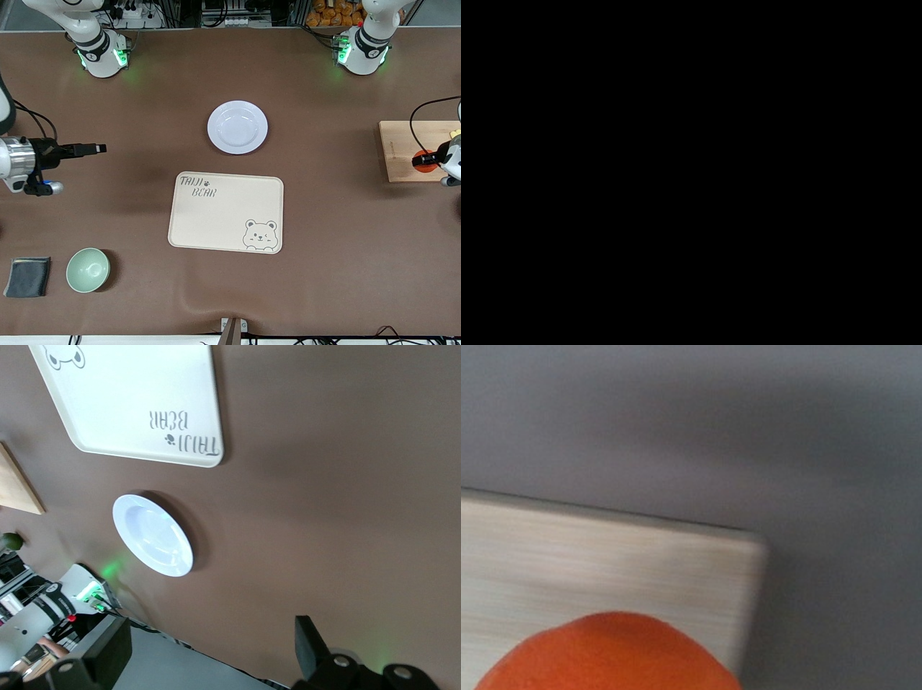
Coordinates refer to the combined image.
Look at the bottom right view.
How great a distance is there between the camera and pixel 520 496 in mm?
238

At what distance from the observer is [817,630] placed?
26.9 centimetres

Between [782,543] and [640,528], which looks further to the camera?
[782,543]

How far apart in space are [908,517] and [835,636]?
0.07 meters

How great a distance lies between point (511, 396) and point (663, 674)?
6.01 inches

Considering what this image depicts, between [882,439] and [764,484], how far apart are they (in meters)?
0.05

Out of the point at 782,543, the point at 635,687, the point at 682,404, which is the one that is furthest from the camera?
the point at 782,543

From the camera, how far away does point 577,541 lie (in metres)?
0.23

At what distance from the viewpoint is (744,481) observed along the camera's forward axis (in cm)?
24.3

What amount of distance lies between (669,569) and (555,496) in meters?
0.06

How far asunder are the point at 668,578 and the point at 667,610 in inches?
0.63

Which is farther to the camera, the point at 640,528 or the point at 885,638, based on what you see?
the point at 885,638

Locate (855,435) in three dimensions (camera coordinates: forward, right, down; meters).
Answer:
(0.241, 0.071, -0.035)

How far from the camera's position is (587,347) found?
0.725ft

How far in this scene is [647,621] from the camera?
140mm

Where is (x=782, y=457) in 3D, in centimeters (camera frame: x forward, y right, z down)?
(24.1, 3.9, -2.6)

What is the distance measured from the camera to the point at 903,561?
26.1 cm

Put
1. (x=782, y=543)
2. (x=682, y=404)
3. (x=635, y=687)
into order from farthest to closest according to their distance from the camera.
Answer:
(x=782, y=543) → (x=682, y=404) → (x=635, y=687)

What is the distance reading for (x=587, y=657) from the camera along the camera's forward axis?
0.12 meters

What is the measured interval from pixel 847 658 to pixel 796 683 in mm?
29

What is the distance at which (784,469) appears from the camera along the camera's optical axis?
0.24 metres

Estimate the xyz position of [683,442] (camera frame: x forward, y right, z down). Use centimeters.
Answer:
(23.6, -0.4, -3.2)
